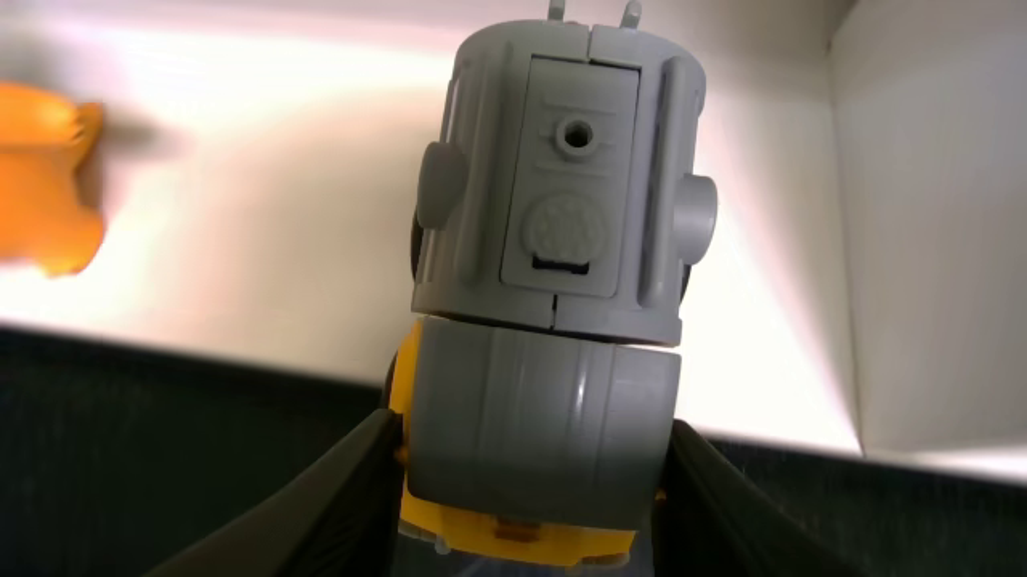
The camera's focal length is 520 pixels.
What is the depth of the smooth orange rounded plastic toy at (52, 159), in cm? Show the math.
Real size ≈ 6.3 cm
Edges: (52, 93), (52, 274)
Size in pixels = 274 - 93 = 181 px
Distance = focal length * real size / size in pixels = 520 * 6.3 / 181 = 18.1 cm
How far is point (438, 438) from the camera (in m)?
0.08
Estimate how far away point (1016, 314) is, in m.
0.12
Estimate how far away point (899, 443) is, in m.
0.15
